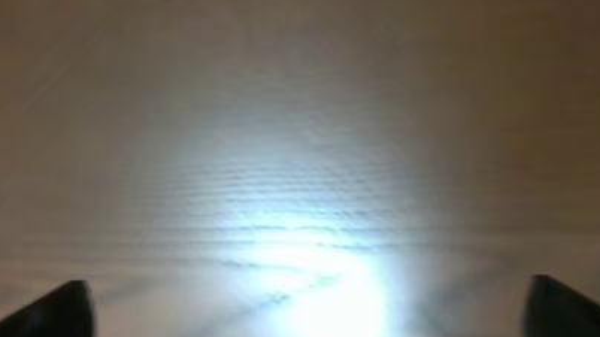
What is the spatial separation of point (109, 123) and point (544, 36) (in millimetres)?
213

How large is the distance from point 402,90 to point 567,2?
80 mm

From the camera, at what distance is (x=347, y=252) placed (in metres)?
0.258

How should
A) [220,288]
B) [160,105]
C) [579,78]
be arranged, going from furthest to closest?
1. [220,288]
2. [160,105]
3. [579,78]

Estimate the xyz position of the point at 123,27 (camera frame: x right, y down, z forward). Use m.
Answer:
(-0.086, -0.069, 0.231)

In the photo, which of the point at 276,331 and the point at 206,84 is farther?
the point at 276,331

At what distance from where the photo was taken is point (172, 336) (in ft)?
0.950

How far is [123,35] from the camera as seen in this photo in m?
0.233

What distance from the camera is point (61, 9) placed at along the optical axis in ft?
0.760

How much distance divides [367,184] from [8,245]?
20.9cm

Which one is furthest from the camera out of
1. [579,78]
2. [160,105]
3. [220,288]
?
[220,288]

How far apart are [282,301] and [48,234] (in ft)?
0.452

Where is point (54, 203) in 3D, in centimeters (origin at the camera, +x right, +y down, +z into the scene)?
(-13.5, 1.9, 26.9)

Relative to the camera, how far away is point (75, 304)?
0.090 metres

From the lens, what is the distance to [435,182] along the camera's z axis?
0.784 feet

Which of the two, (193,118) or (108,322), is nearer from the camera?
(193,118)

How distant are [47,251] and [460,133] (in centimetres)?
23.6

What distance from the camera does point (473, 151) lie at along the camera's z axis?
23.2 cm

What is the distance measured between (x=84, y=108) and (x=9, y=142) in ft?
0.163

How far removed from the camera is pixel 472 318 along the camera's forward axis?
262 mm

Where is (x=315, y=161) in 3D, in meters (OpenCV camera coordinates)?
(0.008, -0.004, 0.243)

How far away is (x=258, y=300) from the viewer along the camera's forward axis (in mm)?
274
